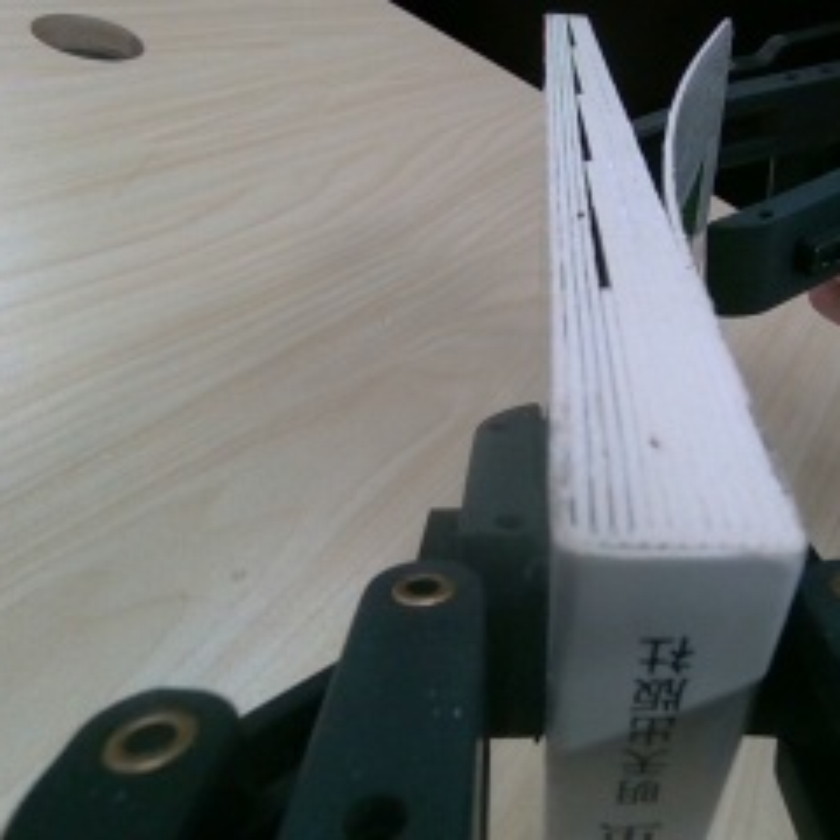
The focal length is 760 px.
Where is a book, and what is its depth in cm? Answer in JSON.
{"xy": [673, 523], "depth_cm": 5.9}
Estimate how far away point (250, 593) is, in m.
0.204
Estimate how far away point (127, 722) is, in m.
0.060
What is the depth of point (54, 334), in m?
0.242
